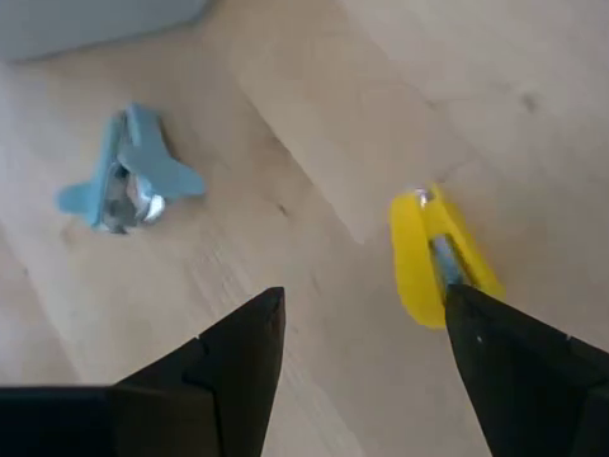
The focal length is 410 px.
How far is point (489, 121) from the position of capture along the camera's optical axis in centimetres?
11.6

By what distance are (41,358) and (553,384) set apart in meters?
0.285

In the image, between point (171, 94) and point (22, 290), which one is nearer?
point (171, 94)

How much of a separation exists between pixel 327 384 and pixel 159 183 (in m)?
0.099

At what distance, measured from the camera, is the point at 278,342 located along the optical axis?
9.5 centimetres

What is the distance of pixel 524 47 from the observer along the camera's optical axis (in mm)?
110

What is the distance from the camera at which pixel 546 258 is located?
0.112 metres

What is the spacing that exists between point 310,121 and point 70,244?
0.532 ft

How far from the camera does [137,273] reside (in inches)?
8.03

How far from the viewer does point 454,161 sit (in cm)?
12.3

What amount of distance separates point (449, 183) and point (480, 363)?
0.058m

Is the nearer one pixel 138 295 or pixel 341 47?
pixel 341 47

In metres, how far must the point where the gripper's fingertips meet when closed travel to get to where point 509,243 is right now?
0.047

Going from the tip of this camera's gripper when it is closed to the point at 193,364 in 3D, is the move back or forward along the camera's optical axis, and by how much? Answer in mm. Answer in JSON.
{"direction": "back", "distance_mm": 44}

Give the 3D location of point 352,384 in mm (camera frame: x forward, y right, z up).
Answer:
(147, 17, -56)

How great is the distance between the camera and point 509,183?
115 mm

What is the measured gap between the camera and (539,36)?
0.108 meters

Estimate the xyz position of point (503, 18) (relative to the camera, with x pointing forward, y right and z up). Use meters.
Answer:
(0.112, 0.056, 0.059)

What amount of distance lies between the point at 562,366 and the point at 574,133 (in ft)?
0.236

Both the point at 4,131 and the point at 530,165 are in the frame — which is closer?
the point at 530,165

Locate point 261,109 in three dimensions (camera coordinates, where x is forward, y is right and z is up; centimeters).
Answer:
(15.8, -1.6, 4.5)

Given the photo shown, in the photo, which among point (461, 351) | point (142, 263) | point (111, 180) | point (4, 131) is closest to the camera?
point (461, 351)

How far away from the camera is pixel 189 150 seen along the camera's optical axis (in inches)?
7.05

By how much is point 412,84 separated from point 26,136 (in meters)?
0.228

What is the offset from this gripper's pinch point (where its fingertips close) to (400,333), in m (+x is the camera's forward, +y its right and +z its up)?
(0.028, 0.016, -0.016)

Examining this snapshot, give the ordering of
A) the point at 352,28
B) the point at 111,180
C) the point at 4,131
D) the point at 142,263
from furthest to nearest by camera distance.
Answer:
1. the point at 4,131
2. the point at 142,263
3. the point at 111,180
4. the point at 352,28

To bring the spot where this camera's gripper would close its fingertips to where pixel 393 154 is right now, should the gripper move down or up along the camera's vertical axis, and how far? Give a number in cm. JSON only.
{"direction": "up", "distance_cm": 4.3}
